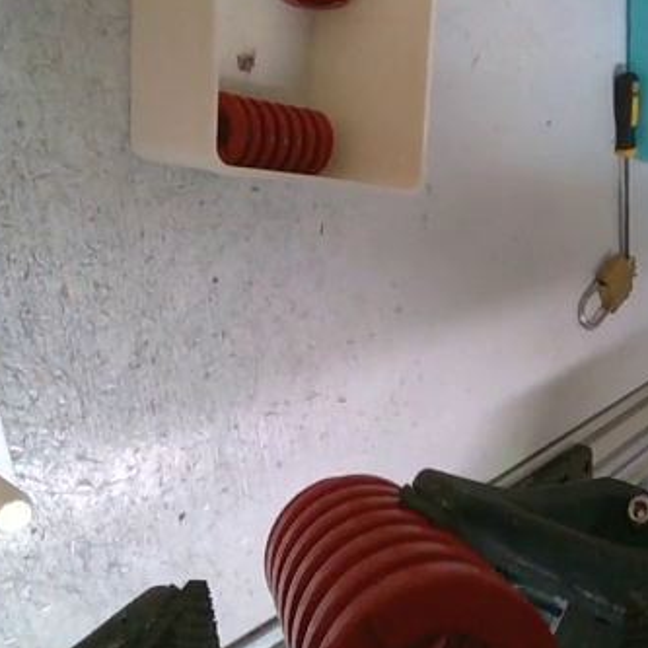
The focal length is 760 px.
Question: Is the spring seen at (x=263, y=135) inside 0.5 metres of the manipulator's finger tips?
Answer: Yes

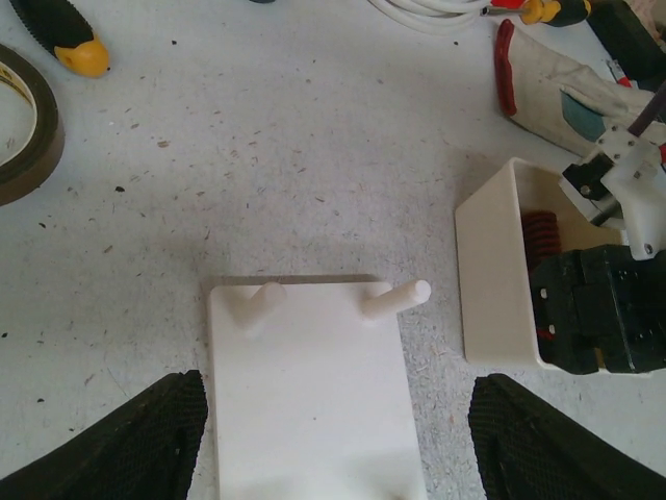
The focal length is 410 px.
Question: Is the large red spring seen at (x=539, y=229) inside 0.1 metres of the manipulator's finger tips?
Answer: No

